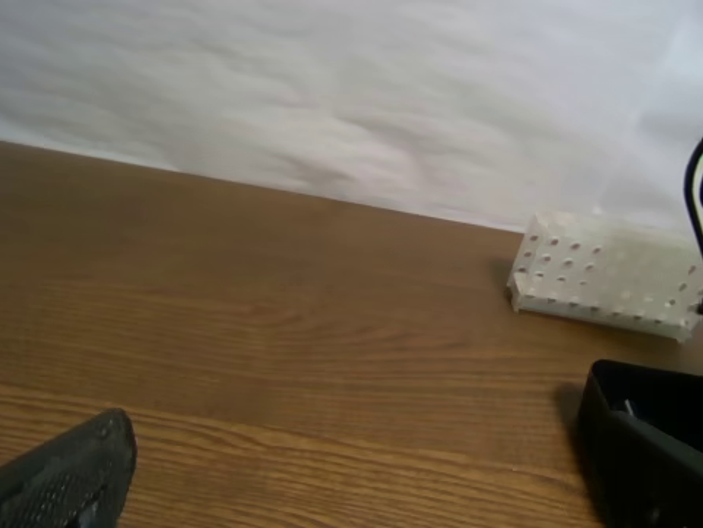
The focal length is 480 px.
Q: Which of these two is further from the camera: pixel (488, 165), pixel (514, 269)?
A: Pixel (488, 165).
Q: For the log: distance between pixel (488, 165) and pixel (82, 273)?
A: 0.471 m.
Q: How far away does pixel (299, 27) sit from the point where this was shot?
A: 0.543 m.
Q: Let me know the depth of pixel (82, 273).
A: 0.422 m.
